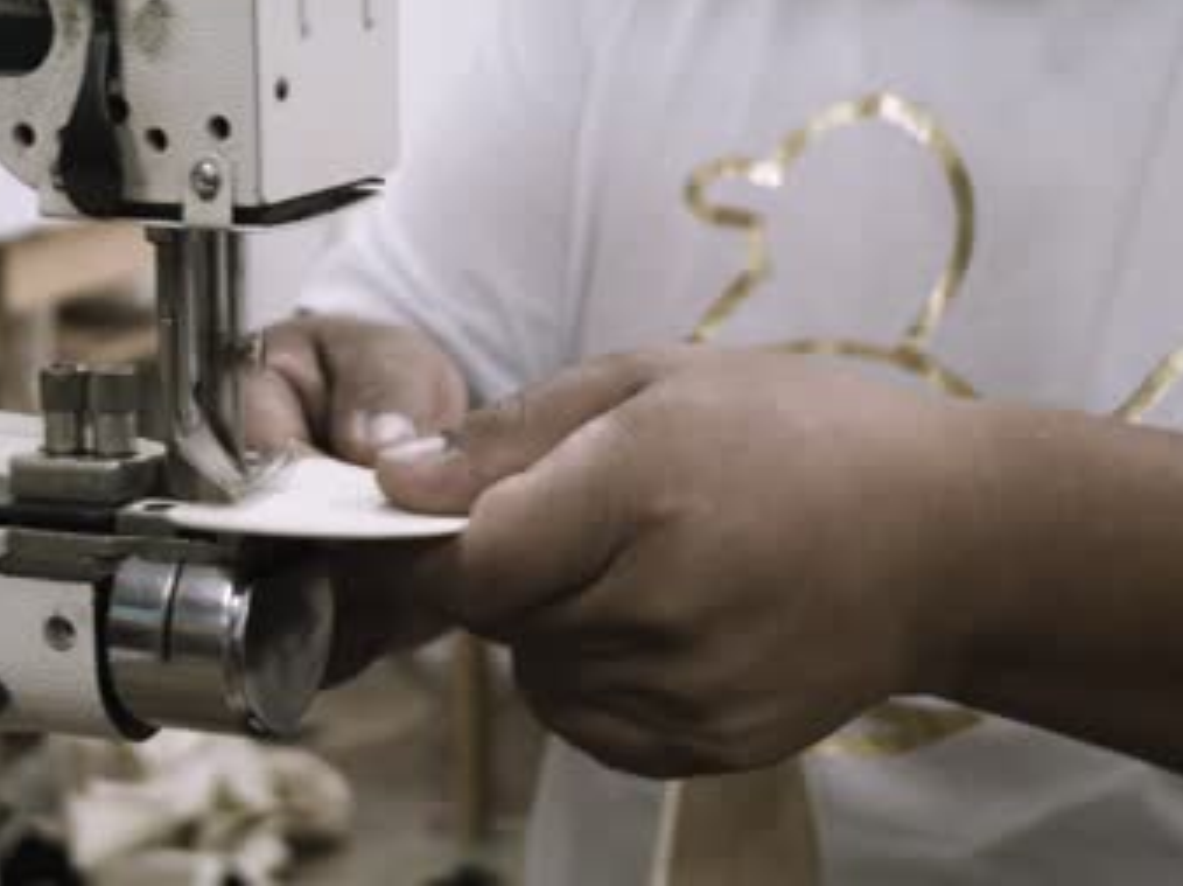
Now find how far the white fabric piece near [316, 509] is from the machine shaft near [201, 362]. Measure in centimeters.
4.6 cm
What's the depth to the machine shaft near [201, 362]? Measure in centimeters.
73.1 cm
